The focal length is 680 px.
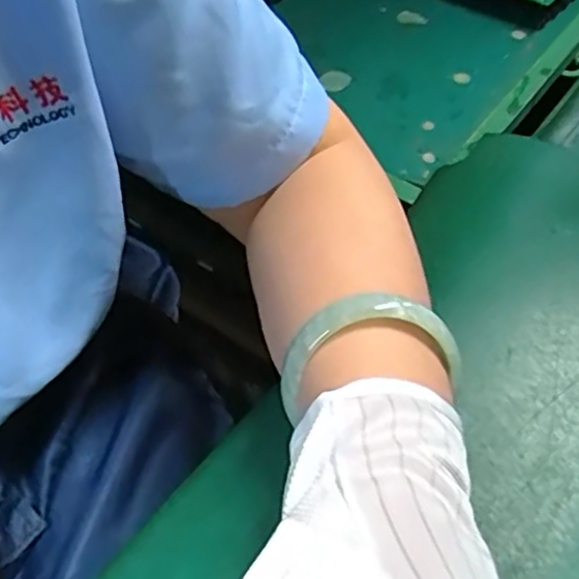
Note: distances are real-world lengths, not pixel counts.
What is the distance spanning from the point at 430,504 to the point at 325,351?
7.1cm

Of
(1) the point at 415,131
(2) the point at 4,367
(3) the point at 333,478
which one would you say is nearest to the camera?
(3) the point at 333,478

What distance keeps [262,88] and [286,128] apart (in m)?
0.023

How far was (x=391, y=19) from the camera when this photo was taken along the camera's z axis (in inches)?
26.94

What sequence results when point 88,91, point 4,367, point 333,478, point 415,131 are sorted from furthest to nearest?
point 415,131 → point 4,367 → point 88,91 → point 333,478

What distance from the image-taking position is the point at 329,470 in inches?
8.15

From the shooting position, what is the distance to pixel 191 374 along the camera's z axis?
1.495ft

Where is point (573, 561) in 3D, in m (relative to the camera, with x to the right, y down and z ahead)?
(0.106, 0.102, 0.254)

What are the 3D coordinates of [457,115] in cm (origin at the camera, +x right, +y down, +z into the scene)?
(14.8, -15.4, 58.3)

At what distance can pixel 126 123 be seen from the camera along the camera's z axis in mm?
290

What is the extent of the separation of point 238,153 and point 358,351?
11.5cm

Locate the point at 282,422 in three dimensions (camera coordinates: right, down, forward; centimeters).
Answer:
(-0.3, 5.6, 29.1)

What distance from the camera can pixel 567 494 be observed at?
0.267 metres

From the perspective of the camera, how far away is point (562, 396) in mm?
290

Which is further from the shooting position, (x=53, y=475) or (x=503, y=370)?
(x=53, y=475)

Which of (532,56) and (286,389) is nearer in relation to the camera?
(286,389)

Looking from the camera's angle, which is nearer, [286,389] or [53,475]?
[286,389]

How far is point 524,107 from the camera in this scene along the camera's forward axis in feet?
1.873

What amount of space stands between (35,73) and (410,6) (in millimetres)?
539

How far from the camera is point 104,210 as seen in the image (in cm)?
29.0

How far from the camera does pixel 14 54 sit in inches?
9.37

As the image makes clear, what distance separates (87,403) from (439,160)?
0.335 meters
